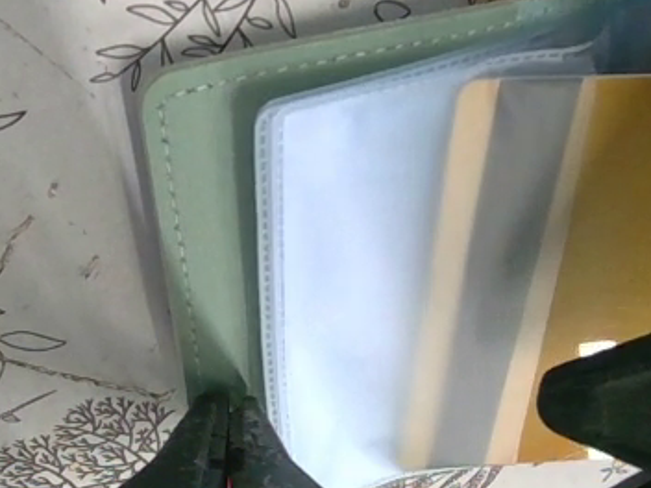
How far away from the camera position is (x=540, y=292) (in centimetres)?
14.9

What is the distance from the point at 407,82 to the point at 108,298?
0.058 m

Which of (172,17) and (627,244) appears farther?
(627,244)

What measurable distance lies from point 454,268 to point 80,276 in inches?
2.56

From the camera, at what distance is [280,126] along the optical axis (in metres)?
0.120

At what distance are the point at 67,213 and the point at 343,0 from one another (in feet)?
0.169

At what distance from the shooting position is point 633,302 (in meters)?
0.152

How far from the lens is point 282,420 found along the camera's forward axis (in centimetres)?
14.9

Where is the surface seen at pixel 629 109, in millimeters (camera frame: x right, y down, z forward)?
(47, -21, 132)

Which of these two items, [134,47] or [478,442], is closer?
[134,47]

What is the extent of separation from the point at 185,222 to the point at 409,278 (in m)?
0.043

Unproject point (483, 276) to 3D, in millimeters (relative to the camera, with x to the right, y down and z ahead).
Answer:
(28, 6, 146)

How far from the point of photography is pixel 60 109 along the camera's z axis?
0.109 metres

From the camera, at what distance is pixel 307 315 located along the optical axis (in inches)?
5.46

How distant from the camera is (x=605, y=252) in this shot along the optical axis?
145 millimetres

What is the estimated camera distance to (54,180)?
0.374 ft

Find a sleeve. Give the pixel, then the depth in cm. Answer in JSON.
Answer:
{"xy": [356, 283], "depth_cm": 13.9}

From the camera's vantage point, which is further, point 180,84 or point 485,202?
point 485,202
